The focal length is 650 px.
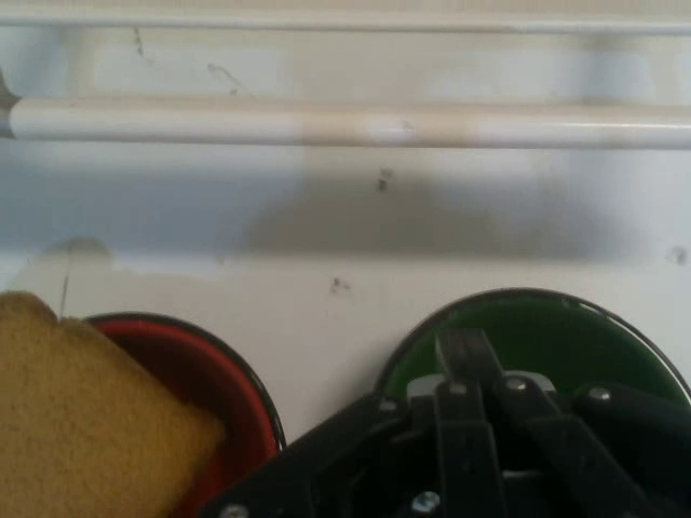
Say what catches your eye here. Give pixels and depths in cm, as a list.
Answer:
- red bowl (211, 372): 30.4 cm
- green bowl (550, 336): 31.7 cm
- toast (87, 426): 27.8 cm

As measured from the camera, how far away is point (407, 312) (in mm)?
371

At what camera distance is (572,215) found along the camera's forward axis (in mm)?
390

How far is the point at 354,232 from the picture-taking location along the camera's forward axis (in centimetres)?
38.9

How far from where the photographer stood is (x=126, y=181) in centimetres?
40.2

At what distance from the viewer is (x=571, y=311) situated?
0.31m

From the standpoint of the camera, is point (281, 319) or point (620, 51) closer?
point (281, 319)

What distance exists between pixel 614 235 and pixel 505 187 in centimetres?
6.8

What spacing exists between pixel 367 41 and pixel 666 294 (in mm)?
243

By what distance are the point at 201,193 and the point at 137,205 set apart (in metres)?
0.04

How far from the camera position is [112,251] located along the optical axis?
1.269 ft

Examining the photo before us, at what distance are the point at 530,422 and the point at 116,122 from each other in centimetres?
21.4

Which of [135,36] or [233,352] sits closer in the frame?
[233,352]

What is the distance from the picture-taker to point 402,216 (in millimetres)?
392

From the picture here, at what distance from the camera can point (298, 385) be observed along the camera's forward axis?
1.174ft

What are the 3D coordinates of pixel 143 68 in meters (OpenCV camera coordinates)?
(-0.133, -0.125, 0.433)

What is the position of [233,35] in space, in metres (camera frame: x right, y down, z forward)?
(-0.075, -0.150, 0.440)

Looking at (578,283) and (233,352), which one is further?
(578,283)
